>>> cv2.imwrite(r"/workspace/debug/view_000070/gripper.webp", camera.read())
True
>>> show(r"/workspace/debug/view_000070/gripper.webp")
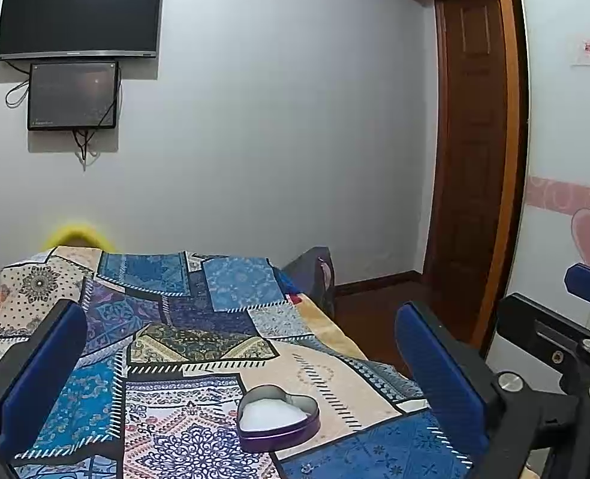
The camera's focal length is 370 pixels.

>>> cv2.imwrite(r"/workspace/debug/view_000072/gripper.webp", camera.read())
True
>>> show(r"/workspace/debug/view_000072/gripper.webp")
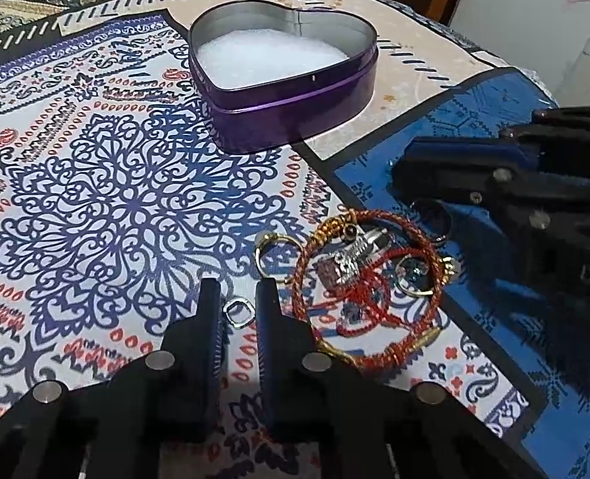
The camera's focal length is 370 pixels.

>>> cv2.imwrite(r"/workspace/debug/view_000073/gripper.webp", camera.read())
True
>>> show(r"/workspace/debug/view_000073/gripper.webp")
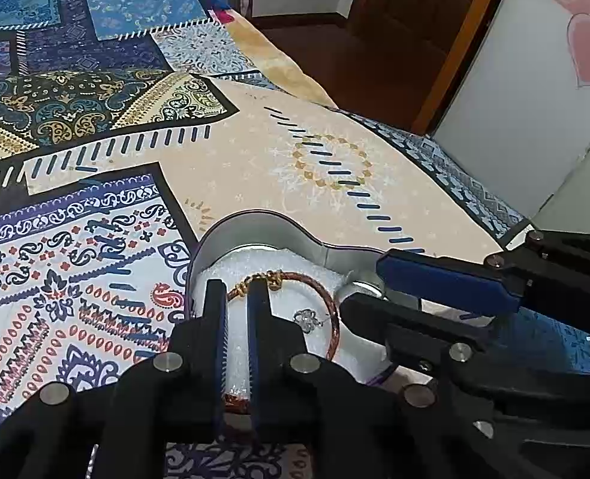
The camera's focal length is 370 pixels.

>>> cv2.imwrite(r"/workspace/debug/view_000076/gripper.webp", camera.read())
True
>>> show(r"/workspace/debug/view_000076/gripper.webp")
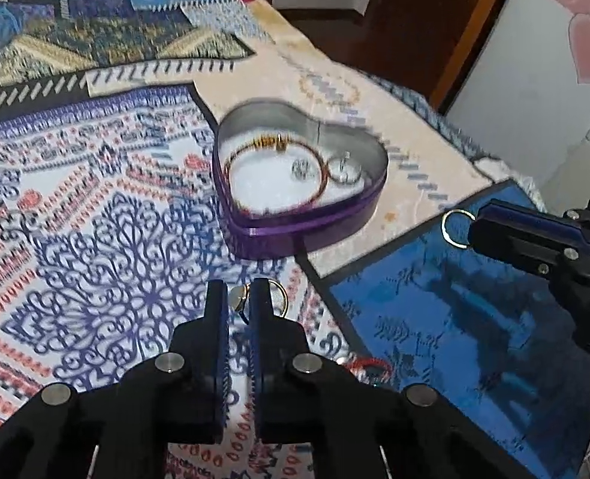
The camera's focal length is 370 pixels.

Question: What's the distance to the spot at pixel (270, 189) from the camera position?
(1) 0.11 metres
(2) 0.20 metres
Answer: (2)

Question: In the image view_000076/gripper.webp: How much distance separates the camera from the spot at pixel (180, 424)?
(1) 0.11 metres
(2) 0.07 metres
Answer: (2)

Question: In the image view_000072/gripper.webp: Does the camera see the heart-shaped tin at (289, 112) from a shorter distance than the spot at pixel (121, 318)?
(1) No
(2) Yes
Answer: (1)

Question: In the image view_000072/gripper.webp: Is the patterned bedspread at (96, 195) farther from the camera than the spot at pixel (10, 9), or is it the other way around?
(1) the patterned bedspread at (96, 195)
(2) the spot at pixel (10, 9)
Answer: (2)

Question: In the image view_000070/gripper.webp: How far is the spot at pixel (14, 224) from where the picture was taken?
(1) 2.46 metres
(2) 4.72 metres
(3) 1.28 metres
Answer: (3)

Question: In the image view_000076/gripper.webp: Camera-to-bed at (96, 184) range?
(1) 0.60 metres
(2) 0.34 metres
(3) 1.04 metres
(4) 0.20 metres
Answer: (4)

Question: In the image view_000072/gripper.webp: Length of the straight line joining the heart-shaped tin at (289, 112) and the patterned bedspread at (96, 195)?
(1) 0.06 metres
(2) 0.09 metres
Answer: (2)

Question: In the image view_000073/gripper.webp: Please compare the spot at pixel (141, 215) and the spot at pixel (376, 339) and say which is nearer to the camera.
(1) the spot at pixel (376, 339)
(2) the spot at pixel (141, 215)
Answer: (1)

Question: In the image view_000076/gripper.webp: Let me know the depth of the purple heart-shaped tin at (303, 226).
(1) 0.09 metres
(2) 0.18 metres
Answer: (2)

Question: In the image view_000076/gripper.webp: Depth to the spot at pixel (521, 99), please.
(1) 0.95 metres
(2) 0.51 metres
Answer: (1)

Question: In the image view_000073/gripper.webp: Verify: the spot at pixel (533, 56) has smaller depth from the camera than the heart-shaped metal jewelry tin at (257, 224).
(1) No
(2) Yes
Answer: (1)

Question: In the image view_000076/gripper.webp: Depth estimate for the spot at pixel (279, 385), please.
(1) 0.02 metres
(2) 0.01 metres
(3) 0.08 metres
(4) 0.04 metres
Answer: (3)

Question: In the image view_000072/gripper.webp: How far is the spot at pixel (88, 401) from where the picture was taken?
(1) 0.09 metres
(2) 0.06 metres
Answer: (2)

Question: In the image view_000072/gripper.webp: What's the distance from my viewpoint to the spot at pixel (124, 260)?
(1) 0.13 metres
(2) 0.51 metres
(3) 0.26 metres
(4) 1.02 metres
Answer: (1)

